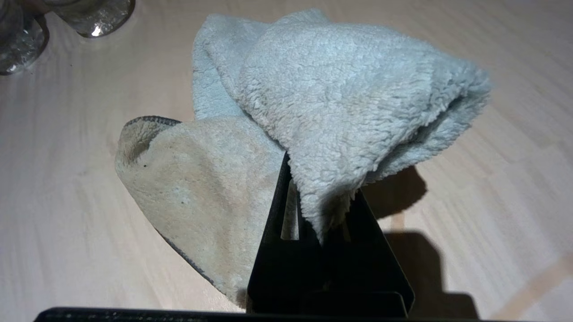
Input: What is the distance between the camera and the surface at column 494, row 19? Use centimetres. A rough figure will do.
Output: 21
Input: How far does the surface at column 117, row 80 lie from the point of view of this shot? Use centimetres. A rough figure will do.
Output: 25
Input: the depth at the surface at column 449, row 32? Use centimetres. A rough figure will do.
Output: 22
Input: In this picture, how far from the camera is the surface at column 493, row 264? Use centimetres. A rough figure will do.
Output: 16
